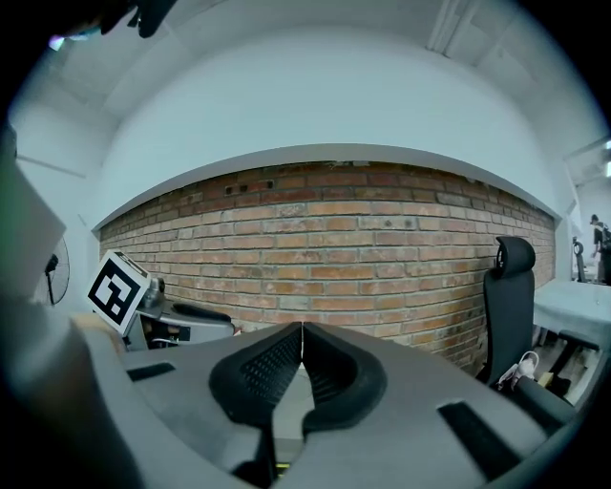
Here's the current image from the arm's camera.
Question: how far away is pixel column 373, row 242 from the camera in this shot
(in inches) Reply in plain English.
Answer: Along the camera's viewing axis, pixel column 373, row 242 is 19 in out.

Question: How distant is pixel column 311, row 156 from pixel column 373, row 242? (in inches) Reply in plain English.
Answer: Measured point to point, pixel column 373, row 242 and pixel column 311, row 156 are 14 in apart.

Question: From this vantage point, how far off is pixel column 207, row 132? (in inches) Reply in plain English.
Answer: In this image, the depth of pixel column 207, row 132 is roughly 17 in.

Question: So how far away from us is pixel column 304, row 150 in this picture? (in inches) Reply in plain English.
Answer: The z-distance from the camera to pixel column 304, row 150 is 16 in.

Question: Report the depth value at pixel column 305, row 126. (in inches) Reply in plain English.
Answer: Seen from the camera, pixel column 305, row 126 lies at a depth of 15 in.

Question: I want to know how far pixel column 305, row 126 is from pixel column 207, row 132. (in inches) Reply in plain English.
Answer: Pixel column 305, row 126 and pixel column 207, row 132 sit about 16 in from each other.

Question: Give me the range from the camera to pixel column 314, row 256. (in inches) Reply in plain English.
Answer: Pixel column 314, row 256 lies at roughly 20 in from the camera.

